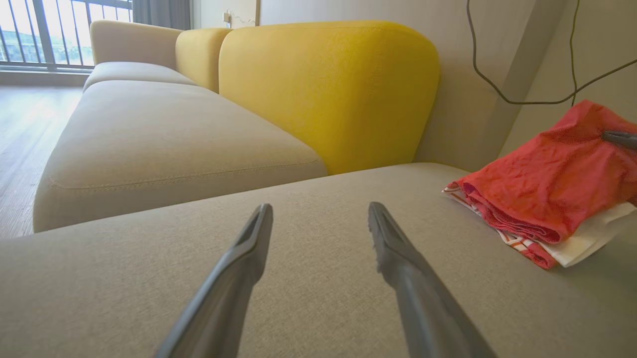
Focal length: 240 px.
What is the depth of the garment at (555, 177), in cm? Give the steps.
Physical size ~ 12.8 cm
Opposite edges: (531, 139), (583, 221)
Size in the image = sqrt((583 - 531)**2 + (221 - 139)**2) = 97 px
Depth = focal length * physical size / size in the image = 240 * 12.8 / 97 = 31.7 cm
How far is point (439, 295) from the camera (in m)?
0.06
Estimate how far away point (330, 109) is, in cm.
65.9
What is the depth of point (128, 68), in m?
1.52
